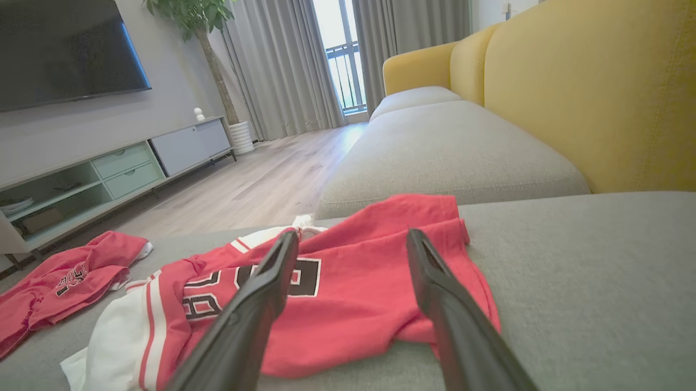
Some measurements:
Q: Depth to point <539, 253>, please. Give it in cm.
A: 25 cm
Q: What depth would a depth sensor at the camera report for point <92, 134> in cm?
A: 198 cm
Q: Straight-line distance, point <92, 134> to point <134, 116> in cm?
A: 42 cm
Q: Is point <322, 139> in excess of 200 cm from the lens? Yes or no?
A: yes
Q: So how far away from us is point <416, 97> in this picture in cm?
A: 177 cm
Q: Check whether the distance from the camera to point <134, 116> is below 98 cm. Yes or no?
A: no
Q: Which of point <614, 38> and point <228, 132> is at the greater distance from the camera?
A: point <228, 132>
